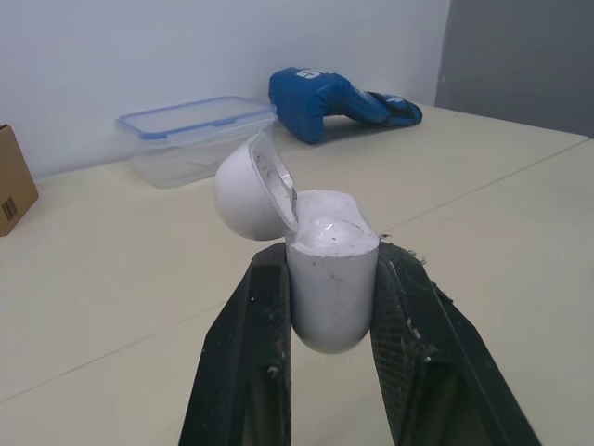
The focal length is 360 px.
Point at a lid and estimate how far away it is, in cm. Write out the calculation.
Position in the image: (256, 195)
Edges: (233, 152), (276, 238)
Size in pixels = sqrt((276 - 233)**2 + (238 - 152)**2) = 96 px
Physical size ~ 2.1 cm
Depth = focal length * physical size / size in pixels = 360 * 2.1 / 96 = 7.9 cm
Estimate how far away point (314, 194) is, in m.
0.100
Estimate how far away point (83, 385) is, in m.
0.217
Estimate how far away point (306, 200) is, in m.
0.096
